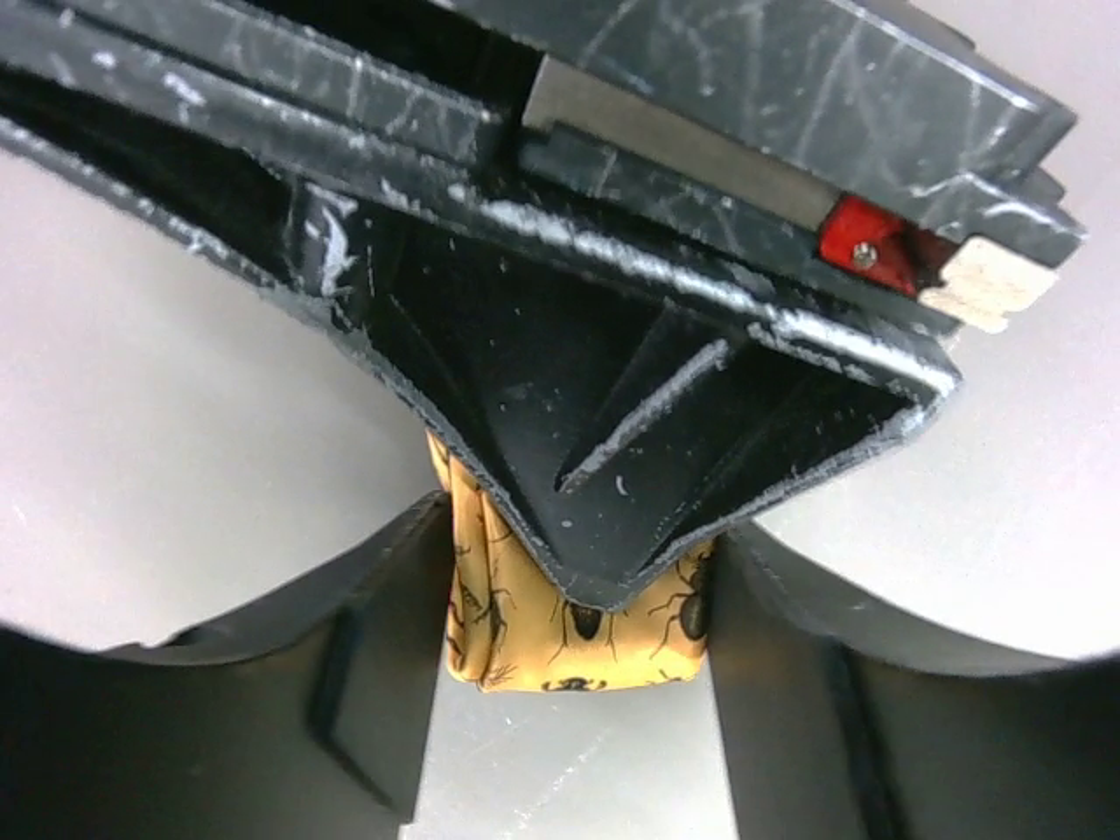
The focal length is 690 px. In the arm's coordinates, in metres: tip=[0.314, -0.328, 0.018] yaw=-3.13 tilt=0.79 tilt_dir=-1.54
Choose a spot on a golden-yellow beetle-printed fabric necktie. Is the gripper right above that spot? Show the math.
Golden-yellow beetle-printed fabric necktie: at (518, 637)
Going straight down, the gripper lands at: (573, 509)
Offset right in the picture ≈ -0.010 m
Offset up in the picture ≈ -0.020 m
Picture right, in the arm's axes = (cos(yaw), sin(yaw)) = (cos(-3.13), sin(-3.13)) = (-1.000, -0.012)
Picture up, in the arm's axes = (-sin(yaw), cos(yaw)) = (0.012, -1.000)
Move = offset right * picture right + offset up * picture up = -0.010 * (-1.000, -0.012) + (-0.020) * (0.012, -1.000) = (0.010, 0.020) m
Target = tip + move = (0.314, -0.328) + (0.010, 0.020) = (0.324, -0.308) m
Distance to move = sqrt(0.010^2 + 0.020^2) = 0.022 m
Lined up (within 0.02 m)? 0.022 >= 0.02, so no
